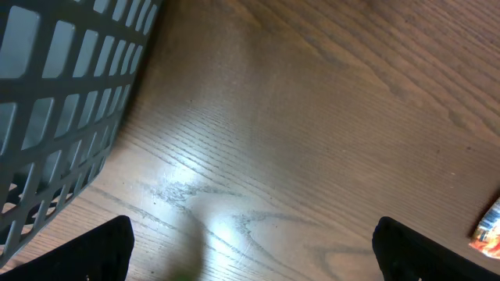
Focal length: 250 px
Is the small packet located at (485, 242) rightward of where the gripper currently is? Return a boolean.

true

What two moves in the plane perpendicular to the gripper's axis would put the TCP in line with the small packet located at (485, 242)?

You'd move 0.311 m right and 0.196 m down.

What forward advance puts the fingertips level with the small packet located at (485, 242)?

Around 0.171 m to go.

